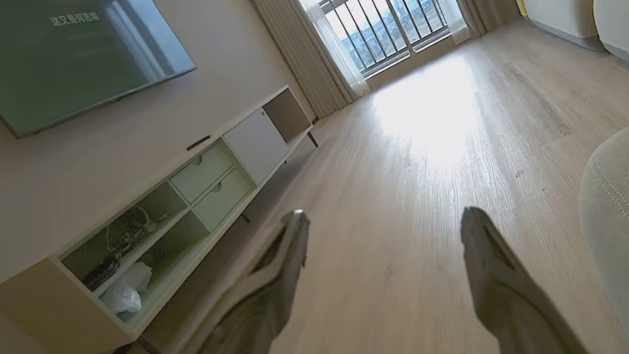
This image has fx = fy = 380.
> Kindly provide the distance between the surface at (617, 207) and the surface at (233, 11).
Approximately 3.37 m.
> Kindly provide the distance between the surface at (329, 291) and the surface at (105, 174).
Approximately 1.17 m.
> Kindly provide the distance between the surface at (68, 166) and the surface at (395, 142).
Approximately 1.43 m.
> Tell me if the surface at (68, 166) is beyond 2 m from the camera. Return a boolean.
False
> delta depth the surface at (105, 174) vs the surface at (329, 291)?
0.63 m more distance.
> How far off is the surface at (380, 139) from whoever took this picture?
I'd estimate 2.16 m.
